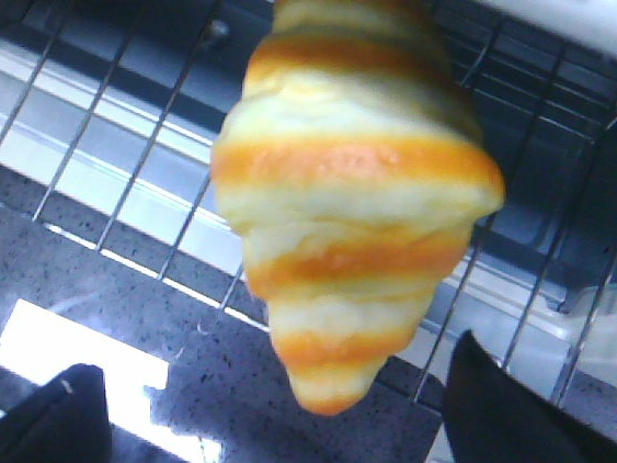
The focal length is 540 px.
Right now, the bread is 5.8 centimeters from the gripper tips.
